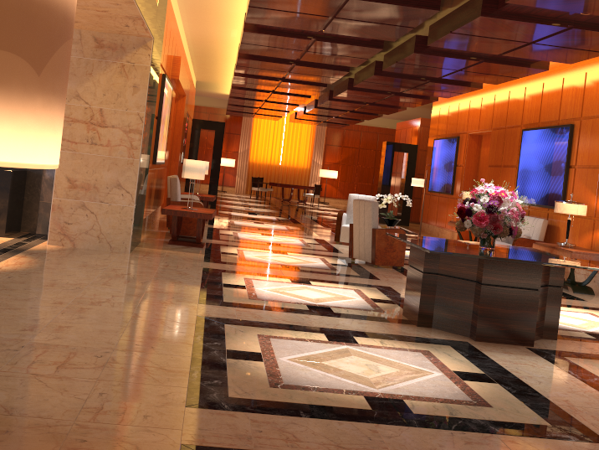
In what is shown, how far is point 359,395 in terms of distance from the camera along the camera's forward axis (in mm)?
4450

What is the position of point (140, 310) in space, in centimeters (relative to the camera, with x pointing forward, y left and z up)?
(606, 130, -69)

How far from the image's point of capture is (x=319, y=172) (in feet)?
109

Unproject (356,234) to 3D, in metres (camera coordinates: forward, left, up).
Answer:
(11.33, -0.87, -0.13)

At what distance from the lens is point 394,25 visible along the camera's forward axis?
31.1 feet

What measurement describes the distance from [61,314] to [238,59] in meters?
9.25

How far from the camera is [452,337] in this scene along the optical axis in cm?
653

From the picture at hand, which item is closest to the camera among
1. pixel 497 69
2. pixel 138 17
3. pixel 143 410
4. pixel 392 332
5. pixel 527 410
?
pixel 143 410

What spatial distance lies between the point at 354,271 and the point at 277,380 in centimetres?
584

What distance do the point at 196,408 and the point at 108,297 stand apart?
280 cm

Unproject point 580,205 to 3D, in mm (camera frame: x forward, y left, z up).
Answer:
(11008, -4100, 290)

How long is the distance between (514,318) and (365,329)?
1.29 metres

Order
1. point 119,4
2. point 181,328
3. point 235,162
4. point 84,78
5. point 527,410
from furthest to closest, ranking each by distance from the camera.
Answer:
point 235,162 > point 84,78 > point 119,4 > point 181,328 > point 527,410

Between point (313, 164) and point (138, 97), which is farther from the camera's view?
point (313, 164)

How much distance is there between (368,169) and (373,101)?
15.3 m

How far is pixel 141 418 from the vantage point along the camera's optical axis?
362 centimetres

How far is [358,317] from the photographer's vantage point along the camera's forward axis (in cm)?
693

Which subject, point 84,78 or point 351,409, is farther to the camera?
point 84,78

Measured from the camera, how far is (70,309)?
19.0 feet

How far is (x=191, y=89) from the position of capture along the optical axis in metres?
22.5

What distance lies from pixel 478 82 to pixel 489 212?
745 centimetres

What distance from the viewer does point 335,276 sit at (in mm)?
9554

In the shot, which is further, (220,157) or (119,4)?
(220,157)
